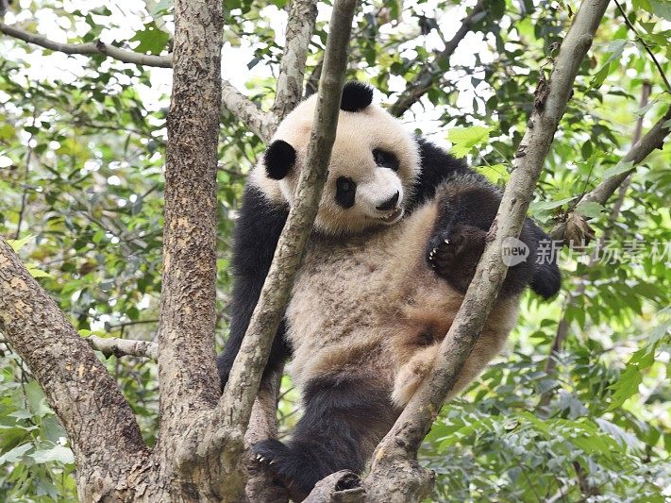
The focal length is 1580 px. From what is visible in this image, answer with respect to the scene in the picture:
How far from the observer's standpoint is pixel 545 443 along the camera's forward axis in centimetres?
845

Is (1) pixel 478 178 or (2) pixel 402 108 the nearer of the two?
(1) pixel 478 178

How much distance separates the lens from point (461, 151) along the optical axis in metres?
7.55

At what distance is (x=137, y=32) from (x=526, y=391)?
5.73 meters

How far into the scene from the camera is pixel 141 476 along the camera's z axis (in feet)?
17.7

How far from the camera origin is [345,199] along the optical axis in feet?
25.9

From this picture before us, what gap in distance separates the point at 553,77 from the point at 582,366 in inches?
218

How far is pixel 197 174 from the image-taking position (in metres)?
6.56

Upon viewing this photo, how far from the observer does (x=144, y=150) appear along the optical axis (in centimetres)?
1351

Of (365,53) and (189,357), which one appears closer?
(189,357)

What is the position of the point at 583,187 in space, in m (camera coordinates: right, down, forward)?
(1.29, -0.33, 8.22)

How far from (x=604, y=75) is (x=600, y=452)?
2.05 metres

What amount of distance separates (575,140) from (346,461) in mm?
7611

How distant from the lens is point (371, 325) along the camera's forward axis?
7.54 metres

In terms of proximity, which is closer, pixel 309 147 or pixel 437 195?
pixel 309 147

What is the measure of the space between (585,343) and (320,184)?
7314 millimetres

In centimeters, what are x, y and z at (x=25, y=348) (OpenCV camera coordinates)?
(-113, 35, 574)

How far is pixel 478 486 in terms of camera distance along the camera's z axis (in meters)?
10.3

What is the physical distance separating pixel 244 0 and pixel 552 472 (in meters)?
3.84

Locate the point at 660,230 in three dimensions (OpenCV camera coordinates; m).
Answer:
(2.52, -0.16, 12.25)

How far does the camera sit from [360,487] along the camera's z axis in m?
5.10

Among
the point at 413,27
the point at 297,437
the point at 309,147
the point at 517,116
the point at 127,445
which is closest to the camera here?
the point at 309,147

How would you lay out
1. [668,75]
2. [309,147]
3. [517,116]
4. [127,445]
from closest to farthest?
1. [309,147]
2. [127,445]
3. [517,116]
4. [668,75]
